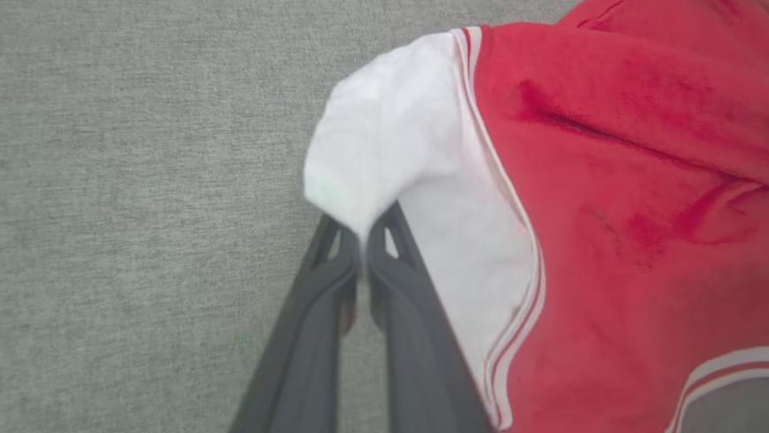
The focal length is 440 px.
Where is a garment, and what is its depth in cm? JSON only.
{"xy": [671, 193], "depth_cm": 21.5}
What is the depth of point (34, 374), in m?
0.136
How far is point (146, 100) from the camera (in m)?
0.174
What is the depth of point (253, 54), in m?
0.192
